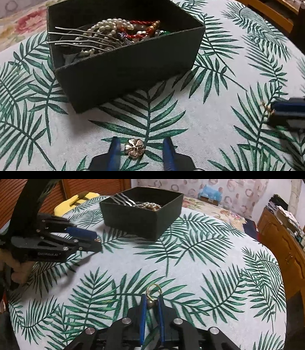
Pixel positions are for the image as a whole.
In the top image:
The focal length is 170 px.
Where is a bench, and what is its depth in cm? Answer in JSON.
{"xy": [239, 66], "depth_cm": 18.7}
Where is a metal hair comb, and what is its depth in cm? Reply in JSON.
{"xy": [99, 38], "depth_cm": 16.8}
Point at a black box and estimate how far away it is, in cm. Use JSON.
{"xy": [131, 77], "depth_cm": 13.9}
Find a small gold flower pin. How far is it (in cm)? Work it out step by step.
Position in the image: (133, 147)
Edges: (135, 138), (135, 159)
Size in the image = 159 - 138 = 21 px
Actual size ~ 1.6 cm
Depth = focal length * actual size / size in the image = 170 * 1.6 / 21 = 13.0 cm
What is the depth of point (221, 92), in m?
0.163
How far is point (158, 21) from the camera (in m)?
0.176
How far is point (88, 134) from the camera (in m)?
0.134
